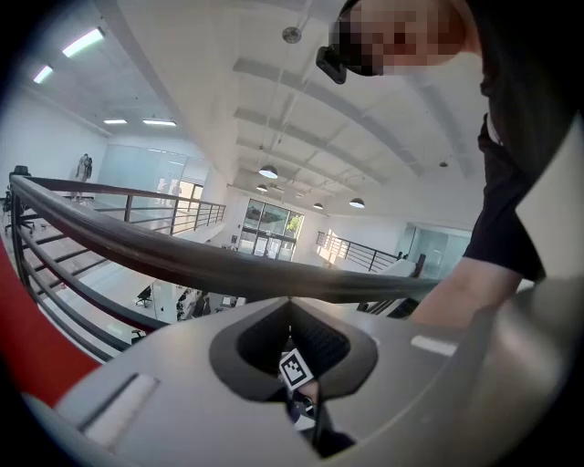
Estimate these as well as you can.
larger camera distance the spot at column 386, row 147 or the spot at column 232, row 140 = spot at column 232, row 140
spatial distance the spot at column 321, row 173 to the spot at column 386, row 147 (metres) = 2.73
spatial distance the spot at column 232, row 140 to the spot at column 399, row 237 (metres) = 6.30
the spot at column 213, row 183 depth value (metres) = 4.54
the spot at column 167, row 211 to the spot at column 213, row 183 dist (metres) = 2.95
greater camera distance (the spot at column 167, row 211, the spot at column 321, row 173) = spot at column 321, row 173
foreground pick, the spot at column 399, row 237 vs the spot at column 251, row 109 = spot at column 251, row 109
